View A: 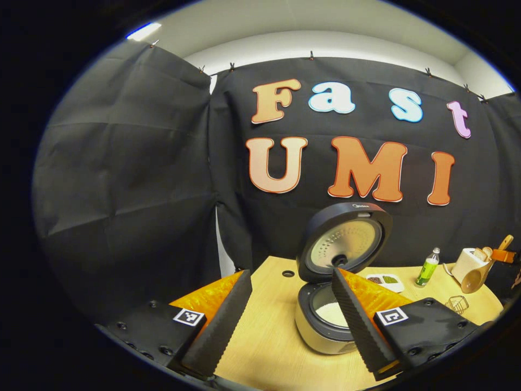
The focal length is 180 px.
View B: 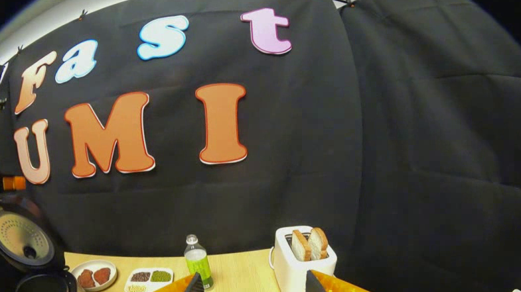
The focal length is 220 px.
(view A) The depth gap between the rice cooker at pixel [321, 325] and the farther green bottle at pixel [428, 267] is 14 cm.
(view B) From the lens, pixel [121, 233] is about 61 cm away.
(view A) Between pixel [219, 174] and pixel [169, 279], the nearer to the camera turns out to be pixel [169, 279].
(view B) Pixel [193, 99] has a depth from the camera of 66 cm.
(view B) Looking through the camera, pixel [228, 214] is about 70 cm away.
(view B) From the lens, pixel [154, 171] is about 64 cm away.
